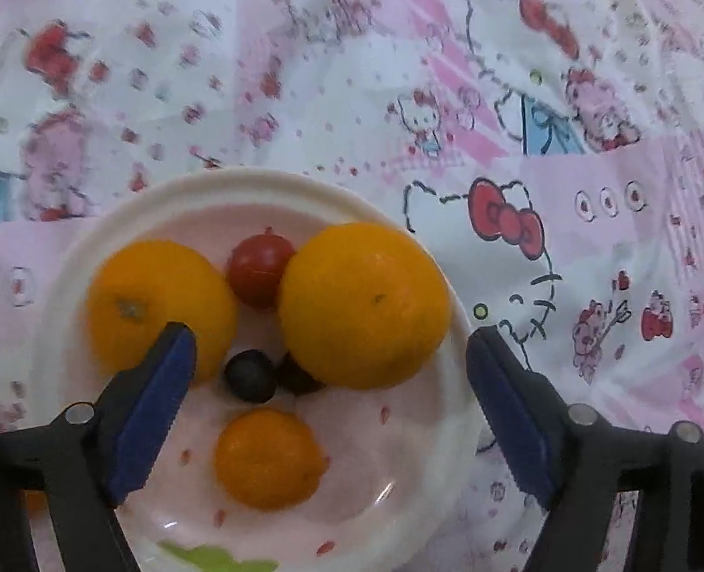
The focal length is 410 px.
### Work out how far the big orange @ (365, 305) is from the glossy white plate @ (415, 522). Report lengths in mm. Use a full sentence.
The big orange @ (365, 305) and the glossy white plate @ (415, 522) sit about 104 mm from each other.

### Which sits in front relative to the camera, the big orange @ (365, 305) or the glossy white plate @ (415, 522)? Use a full sentence.
In the comparison between the big orange @ (365, 305) and the glossy white plate @ (415, 522), the closer to the camera is the big orange.

### Which is the far one, the point at (622, 108) or the point at (127, 395)? Use a full sentence.
Comparing how far the point at (622, 108) and the point at (127, 395) are from the camera, the farther is the point at (622, 108).

### depth of the point at (377, 313)
Report lengths in mm. Use a full sentence.
From the viewpoint of this photo, the point at (377, 313) is 138 mm away.

